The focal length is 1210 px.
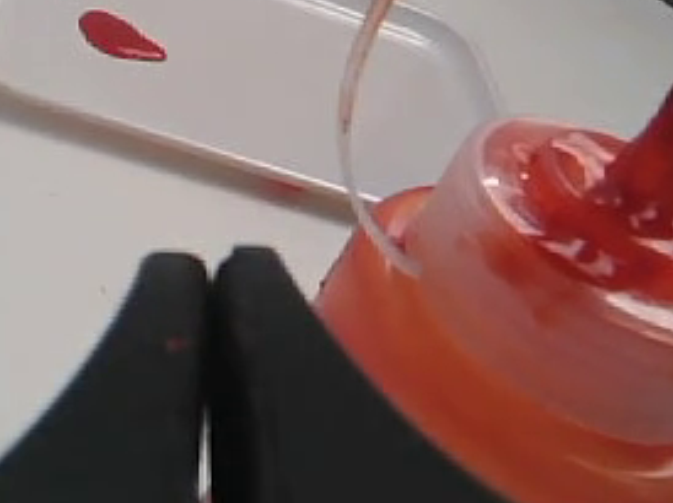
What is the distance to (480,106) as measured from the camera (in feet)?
2.007

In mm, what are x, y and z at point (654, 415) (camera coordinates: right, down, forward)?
(46, 23, 193)

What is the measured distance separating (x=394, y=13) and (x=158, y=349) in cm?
56.0

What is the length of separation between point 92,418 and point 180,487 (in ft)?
0.041

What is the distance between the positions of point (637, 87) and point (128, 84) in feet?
1.163

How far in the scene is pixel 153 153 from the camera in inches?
18.27

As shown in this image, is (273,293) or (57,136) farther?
(57,136)

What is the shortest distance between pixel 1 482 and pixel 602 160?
142 mm

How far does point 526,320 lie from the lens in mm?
185

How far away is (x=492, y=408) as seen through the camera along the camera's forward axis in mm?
190

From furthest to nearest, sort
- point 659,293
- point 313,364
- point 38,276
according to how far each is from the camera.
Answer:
point 38,276 > point 659,293 > point 313,364

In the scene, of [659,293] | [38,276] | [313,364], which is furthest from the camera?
[38,276]

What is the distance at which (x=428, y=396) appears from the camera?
0.194 meters

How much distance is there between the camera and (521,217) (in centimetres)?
18.9

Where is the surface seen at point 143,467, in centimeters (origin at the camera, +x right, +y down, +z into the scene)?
(-1.3, 1.4, 8.2)

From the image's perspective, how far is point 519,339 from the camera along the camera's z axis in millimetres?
186

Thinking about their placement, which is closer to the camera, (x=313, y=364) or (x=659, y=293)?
(x=313, y=364)

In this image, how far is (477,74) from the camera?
63.0cm

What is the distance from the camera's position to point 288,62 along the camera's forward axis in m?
0.566

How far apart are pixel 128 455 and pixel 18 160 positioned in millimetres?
359

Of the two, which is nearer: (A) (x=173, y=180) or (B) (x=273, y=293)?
(B) (x=273, y=293)

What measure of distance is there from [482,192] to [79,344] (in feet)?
0.692

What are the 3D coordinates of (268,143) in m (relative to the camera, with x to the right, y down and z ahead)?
(-0.028, -0.045, 0.506)
